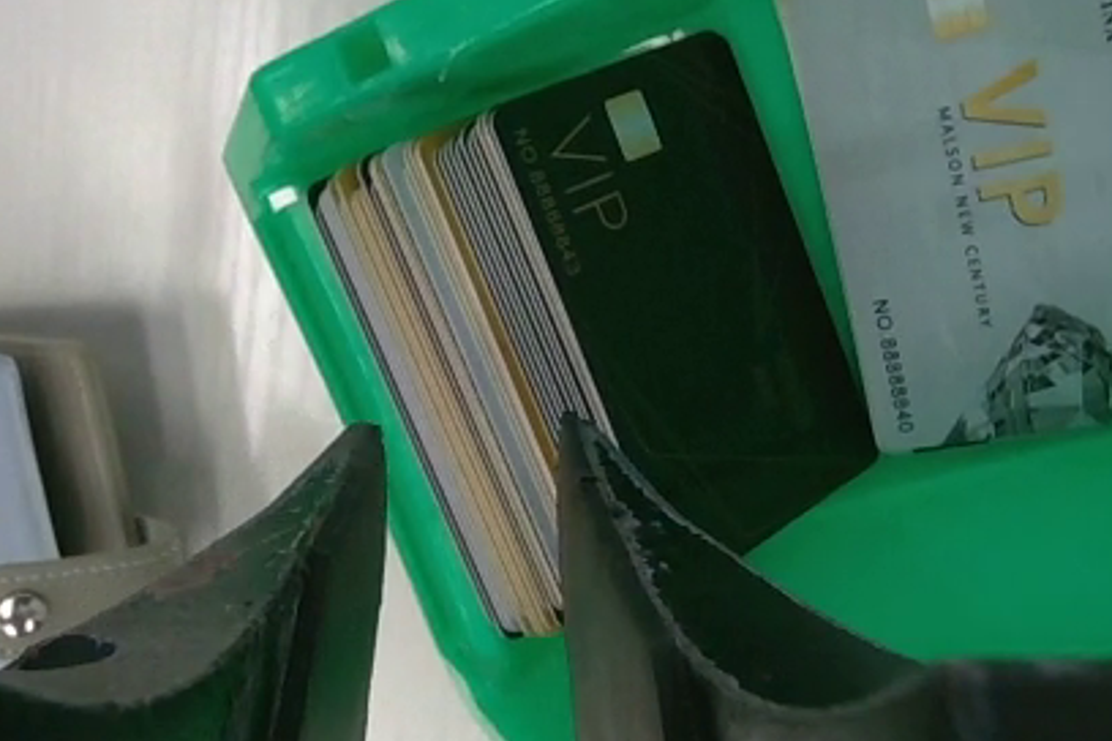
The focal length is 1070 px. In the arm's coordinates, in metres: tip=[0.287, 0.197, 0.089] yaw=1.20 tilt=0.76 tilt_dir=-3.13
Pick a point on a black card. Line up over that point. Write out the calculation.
Black card: pixel (677, 290)
Where the gripper would land: (531, 392)
Error right in the image ≈ 0.021 m
Error up in the image ≈ 0.016 m
Image right, in the arm's axes = (cos(yaw), sin(yaw)) = (cos(1.20), sin(1.20)) = (0.362, 0.932)
Image up, in the arm's axes = (-sin(yaw), cos(yaw)) = (-0.932, 0.362)
Move = error right · image right + error up · image up = 0.021 · (0.362, 0.932) + 0.016 · (-0.932, 0.362) = (-0.007, 0.025) m
New position = tip + move = (0.287, 0.197) + (-0.007, 0.025) = (0.280, 0.222) m
Distance to move = √((-0.007)² + 0.025²) = 0.026 m
Lined up to begin with (within 0.02 m)? 0.026 ≥ 0.02, so no
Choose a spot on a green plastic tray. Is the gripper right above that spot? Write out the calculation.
Green plastic tray: pixel (445, 44)
Where the gripper would land: (531, 392)
Error right in the image ≈ -0.001 m
Error up in the image ≈ 0.054 m
Image right, in the arm's axes = (cos(yaw), sin(yaw)) = (cos(1.20), sin(1.20)) = (0.362, 0.932)
Image up, in the arm's axes = (-sin(yaw), cos(yaw)) = (-0.932, 0.362)
Move = error right · image right + error up · image up = -0.001 · (0.362, 0.932) + 0.054 · (-0.932, 0.362) = (-0.051, 0.019) m
New position = tip + move = (0.287, 0.197) + (-0.051, 0.019) = (0.236, 0.216) m
Distance to move = √((-0.051)² + 0.019²) = 0.054 m
Lined up (within 0.02 m)? 0.054 ≥ 0.02, so no
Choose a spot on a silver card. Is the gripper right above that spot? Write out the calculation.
Silver card: pixel (1031, 167)
Where the gripper would land: (531, 392)
Error right in the image ≈ 0.075 m
Error up in the image ≈ 0.038 m
Image right, in the arm's axes = (cos(yaw), sin(yaw)) = (cos(1.20), sin(1.20)) = (0.362, 0.932)
Image up, in the arm's axes = (-sin(yaw), cos(yaw)) = (-0.932, 0.362)
Move = error right · image right + error up · image up = 0.075 · (0.362, 0.932) + 0.038 · (-0.932, 0.362) = (-0.008, 0.084) m
New position = tip + move = (0.287, 0.197) + (-0.008, 0.084) = (0.279, 0.281) m
Distance to move = √((-0.008)² + 0.084²) = 0.084 m
Lined up (within 0.02 m)? 0.084 ≥ 0.02, so no
